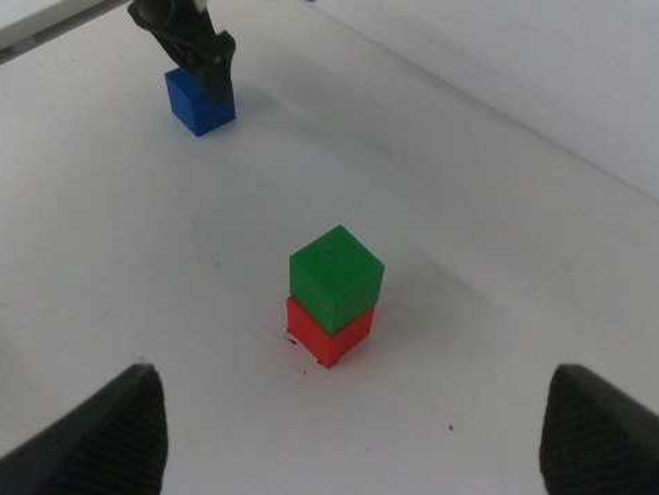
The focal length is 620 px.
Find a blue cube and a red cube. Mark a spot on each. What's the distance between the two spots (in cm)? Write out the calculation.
Blue cube: pixel (198, 102), depth ~ 62.0 cm
Red cube: pixel (332, 337), depth ~ 47.4 cm
Gap across the image ~ 25.0 cm
Depth gap = 62.0 - 47.4 = 14.6 cm
Total distance = sqrt(gap across the image**2 + depth gap**2) = sqrt(25.0**2 + 14.6**2) = 29.0 cm
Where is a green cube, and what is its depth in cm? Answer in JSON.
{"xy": [338, 270], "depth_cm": 43.7}
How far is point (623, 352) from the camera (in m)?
0.534
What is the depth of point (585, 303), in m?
0.561
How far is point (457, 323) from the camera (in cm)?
54.0
